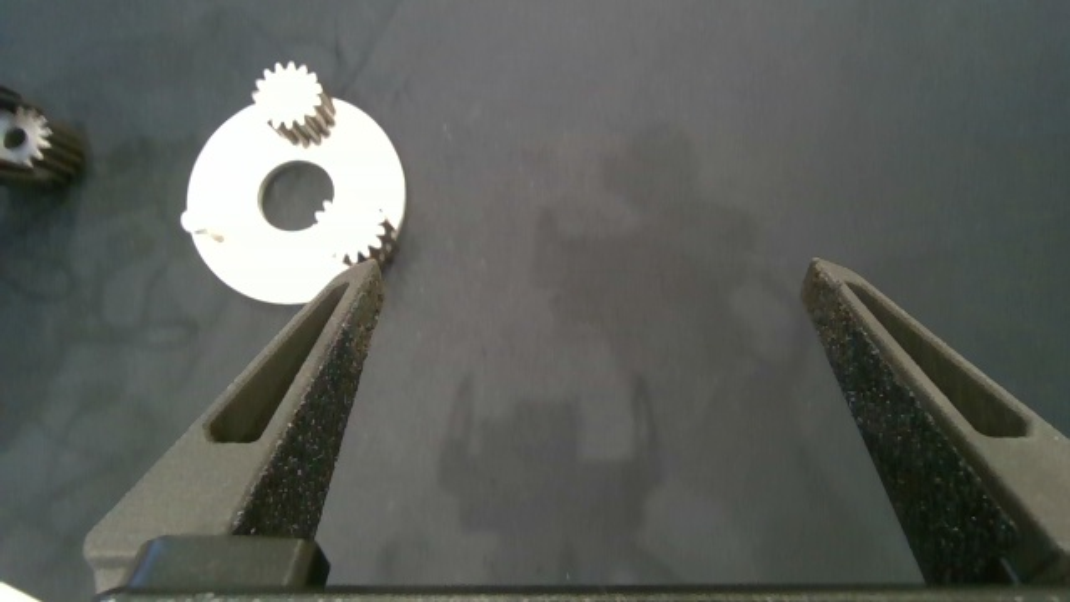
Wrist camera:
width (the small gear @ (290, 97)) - 4 cm.
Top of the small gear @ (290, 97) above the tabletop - 3 cm.
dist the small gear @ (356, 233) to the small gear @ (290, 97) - 9 cm.
